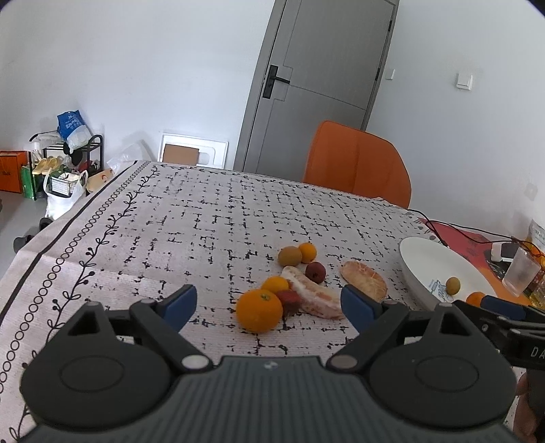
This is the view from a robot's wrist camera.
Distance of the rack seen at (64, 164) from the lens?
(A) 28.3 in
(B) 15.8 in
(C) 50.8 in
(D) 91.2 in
(C)
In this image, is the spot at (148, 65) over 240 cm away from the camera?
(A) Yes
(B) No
(B)
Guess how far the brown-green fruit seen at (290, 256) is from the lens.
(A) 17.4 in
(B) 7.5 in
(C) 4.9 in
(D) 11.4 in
(D)
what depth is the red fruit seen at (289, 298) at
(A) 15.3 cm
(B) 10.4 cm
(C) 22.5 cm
(C)
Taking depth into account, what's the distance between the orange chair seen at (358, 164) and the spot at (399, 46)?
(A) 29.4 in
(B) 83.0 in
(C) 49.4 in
(C)
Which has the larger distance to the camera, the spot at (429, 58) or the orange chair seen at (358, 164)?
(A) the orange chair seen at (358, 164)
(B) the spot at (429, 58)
(B)
